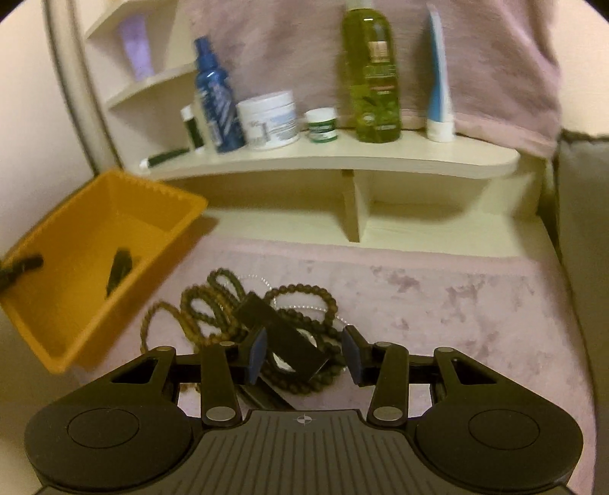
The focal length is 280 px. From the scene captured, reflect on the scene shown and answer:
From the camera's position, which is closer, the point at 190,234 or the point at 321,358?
the point at 321,358

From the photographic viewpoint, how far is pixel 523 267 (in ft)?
0.746

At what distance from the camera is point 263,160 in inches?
11.22

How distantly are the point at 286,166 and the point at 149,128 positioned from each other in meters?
0.294

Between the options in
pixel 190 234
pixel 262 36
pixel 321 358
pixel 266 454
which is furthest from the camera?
pixel 190 234

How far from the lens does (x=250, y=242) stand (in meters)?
0.348

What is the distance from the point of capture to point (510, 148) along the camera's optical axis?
0.220 meters

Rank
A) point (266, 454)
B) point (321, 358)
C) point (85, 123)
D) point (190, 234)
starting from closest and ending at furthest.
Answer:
1. point (266, 454)
2. point (321, 358)
3. point (190, 234)
4. point (85, 123)

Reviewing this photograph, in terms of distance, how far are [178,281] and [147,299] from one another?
45mm

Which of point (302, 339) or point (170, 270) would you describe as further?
point (170, 270)

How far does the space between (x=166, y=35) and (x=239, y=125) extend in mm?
214

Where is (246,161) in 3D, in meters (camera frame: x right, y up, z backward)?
(-0.059, 0.109, -0.294)

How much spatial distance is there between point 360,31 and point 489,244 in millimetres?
259

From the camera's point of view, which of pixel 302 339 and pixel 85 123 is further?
pixel 85 123

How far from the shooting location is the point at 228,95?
297 mm

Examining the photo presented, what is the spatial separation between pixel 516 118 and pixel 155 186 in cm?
46.2

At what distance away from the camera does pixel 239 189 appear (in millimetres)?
447

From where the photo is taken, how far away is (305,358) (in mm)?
190

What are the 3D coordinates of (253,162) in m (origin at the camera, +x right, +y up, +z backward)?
(-0.050, 0.106, -0.292)

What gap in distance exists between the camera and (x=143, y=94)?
36.1cm

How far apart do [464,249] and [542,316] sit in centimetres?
11.5

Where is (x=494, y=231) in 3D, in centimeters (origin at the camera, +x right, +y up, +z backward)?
(23.1, 3.7, -28.5)

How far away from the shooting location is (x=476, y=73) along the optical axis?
0.202m
